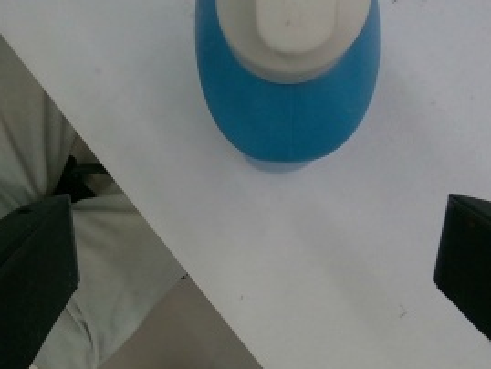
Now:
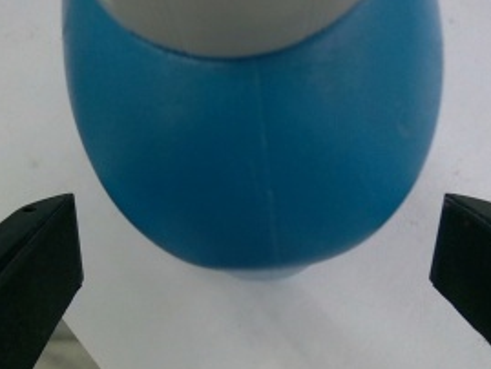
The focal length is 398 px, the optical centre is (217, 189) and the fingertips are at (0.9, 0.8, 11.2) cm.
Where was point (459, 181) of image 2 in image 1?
[433, 110]
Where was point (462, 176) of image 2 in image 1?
[436, 106]
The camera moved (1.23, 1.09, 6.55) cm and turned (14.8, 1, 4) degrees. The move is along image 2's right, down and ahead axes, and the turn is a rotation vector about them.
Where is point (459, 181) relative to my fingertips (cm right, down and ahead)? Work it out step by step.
Match in image 1: (433, 110)
Lens distortion: small
Without the rotation = (433, 110) rotated by (-14.8, -1, -4) degrees = (417, 200)
Parallax in x = 417 - 459 = -42 px
Pixels from centre = 417 - 217 = 200 px
Depth = (focal length * move right - pixels from centre * move ahead) / parallax = (398 * 1.23 - 200 * 6.55) / (-42) = (489.54 - 1310) / (-42) = -820.46 / (-42) = 19.5 cm
Right of the camera = (x - centre x) * depth / focal length = (459 - 217) * 19.5 / 398 = 11.9 cm
Down from the camera = (y - centre y) * depth / focal length = (181 - 189) * 19.5 / 398 = -0.4 cm
From the fingertips = (right, down, depth) - fingertips = (11.9, -0.4, 19.5) - (0.9, 0.8, 11.2) = (11.0, -1.2, 8.3) cm
Between the fingers? no
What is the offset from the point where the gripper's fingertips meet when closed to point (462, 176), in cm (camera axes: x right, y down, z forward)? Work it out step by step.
Match in image 1: (436, 106)
Lens distortion: small
Without the rotation = (436, 106) rotated by (-14.8, -1, -4) degrees = (419, 196)
Parallax in x = 419 - 462 = -43 px
Pixels from centre = 419 - 217 = 202 px
Depth = (focal length * move right - pixels from centre * move ahead) / parallax = (398 * 1.23 - 202 * 6.55) / (-43) = (489.54 - 1323.1) / (-43) = -833.56 / (-43) = 19.4 cm
Right of the camera = (x - centre x) * depth / focal length = (462 - 217) * 19.4 / 398 = 11.9 cm
Down from the camera = (y - centre y) * depth / focal length = (176 - 189) * 19.4 / 398 = -0.6 cm
From the fingertips = (right, down, depth) - fingertips = (11.9, -0.6, 19.4) - (0.9, 0.8, 11.2) = (11.0, -1.4, 8.2) cm
Between the fingers? no
